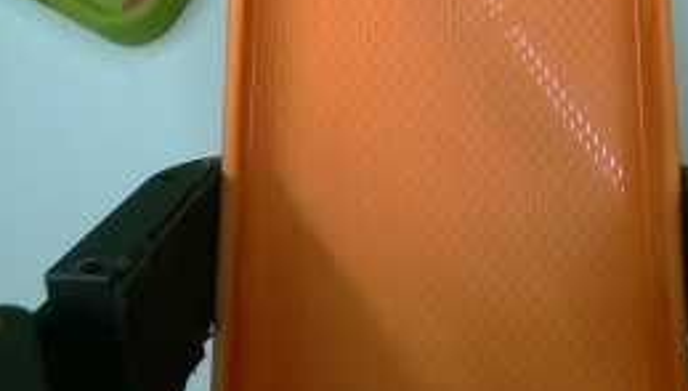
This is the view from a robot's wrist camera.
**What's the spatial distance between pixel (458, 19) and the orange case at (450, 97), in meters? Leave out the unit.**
0.013

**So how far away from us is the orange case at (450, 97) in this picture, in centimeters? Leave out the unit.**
9.1

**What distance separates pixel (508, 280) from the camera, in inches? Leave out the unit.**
3.5

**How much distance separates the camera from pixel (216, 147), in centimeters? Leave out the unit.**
18.2

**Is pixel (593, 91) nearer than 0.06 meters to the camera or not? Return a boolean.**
False

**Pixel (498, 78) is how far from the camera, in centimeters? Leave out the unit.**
9.1

